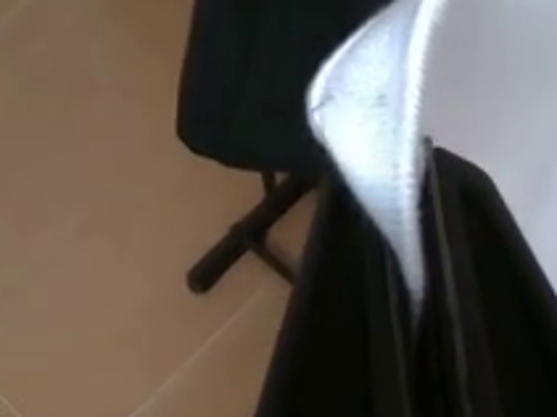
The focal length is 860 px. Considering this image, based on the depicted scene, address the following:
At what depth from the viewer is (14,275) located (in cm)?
151.7

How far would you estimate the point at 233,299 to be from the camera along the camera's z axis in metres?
1.459

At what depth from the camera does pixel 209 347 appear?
1423mm

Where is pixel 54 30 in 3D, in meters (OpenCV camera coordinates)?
(-0.456, -0.367, 1.791)

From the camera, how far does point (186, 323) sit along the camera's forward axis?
1449 millimetres

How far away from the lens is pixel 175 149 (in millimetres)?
1623

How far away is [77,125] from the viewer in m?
1.668

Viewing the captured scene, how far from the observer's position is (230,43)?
0.689 meters

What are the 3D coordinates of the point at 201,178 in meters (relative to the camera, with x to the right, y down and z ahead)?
(-0.136, -0.056, 1.582)

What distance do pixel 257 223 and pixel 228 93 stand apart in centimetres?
77.3

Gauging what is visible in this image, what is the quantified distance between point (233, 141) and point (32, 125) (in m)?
1.004

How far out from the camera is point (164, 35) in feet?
5.773

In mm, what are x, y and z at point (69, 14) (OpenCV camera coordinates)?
(-429, -405, 1811)

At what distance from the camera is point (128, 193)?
5.193ft
